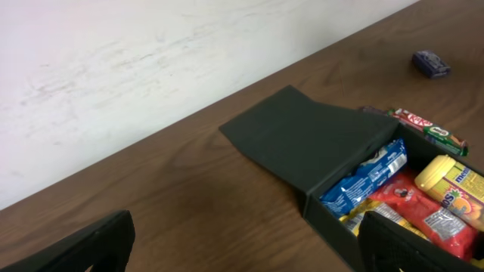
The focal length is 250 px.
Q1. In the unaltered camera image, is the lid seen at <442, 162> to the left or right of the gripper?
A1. right

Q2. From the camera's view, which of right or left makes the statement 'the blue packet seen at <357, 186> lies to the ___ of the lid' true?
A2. left

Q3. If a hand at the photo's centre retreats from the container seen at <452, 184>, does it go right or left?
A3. left

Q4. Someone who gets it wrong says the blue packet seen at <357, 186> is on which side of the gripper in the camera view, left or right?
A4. left

